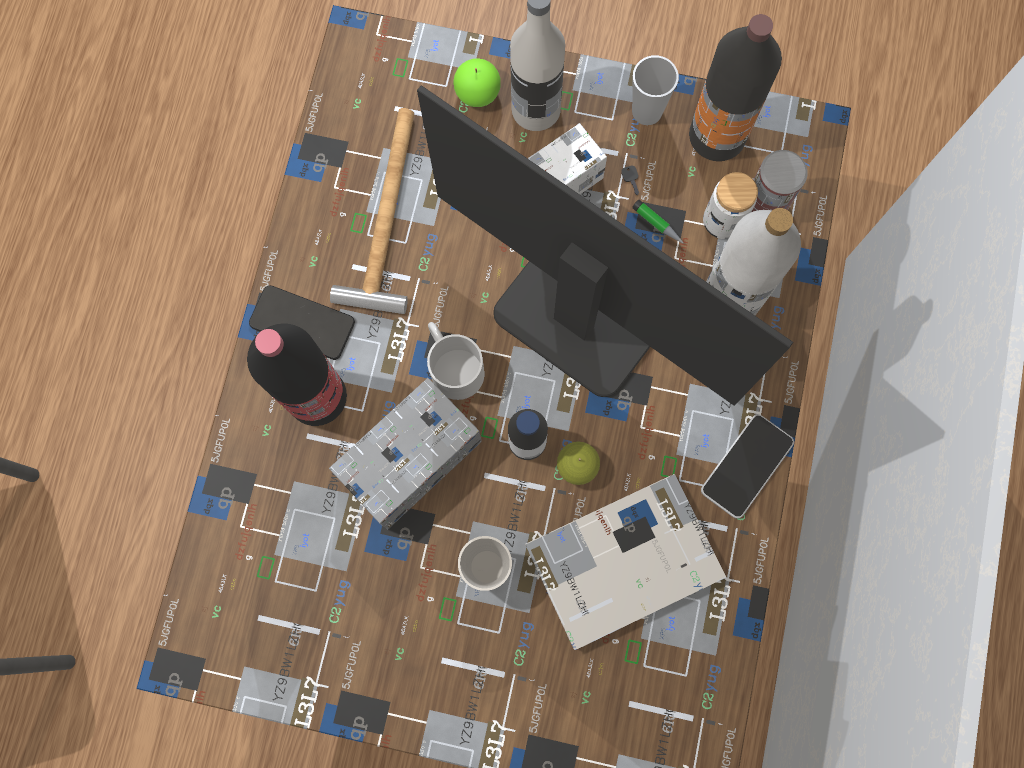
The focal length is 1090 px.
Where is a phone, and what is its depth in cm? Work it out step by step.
Pixel: (306, 316)
Opposite edges: (257, 305), (347, 339)
Span in the image = sqrt((347 - 257)^2 + (339 - 305)^2) = 96 px
Physical span ≈ 14.4 cm
Depth = focal length * physical span / span in the image = 1090 * 14.4 / 96 = 163.5 cm
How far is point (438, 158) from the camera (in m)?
1.40
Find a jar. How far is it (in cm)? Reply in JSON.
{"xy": [729, 204], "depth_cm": 151.8}
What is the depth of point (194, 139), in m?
2.35
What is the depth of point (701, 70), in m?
2.38
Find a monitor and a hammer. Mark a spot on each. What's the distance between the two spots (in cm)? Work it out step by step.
Monitor: at (590, 273), depth ≈ 132.9 cm
Hammer: at (382, 231), depth ≈ 161.3 cm
Offset in the image plane ≈ 30.1 cm
Depth offset = 161.3 - 132.9 = 28.4 cm
Straight-line distance = sqrt(offset in the image plane^2 + depth offset^2) = sqrt(30.1^2 + 28.4^2) = 41.4 cm
